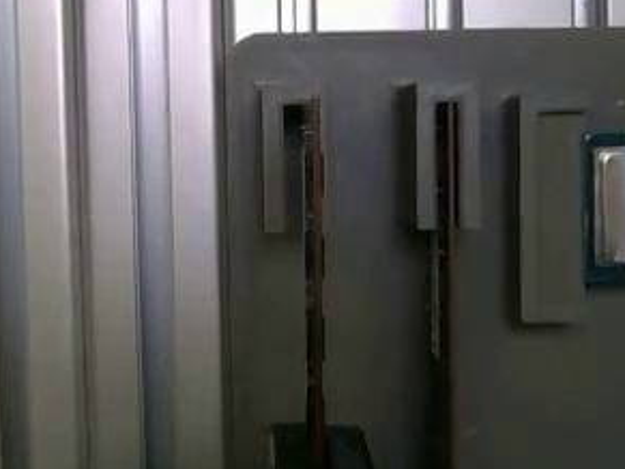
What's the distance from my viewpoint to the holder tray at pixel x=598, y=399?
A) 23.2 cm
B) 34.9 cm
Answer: A) 23.2 cm
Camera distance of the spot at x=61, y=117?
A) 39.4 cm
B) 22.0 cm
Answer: B) 22.0 cm
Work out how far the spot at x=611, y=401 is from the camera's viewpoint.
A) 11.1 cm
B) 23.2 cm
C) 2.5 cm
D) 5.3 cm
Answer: B) 23.2 cm
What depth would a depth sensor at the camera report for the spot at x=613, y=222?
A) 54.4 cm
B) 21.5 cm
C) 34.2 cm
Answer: B) 21.5 cm
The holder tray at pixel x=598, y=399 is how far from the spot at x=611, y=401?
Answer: 0.4 cm
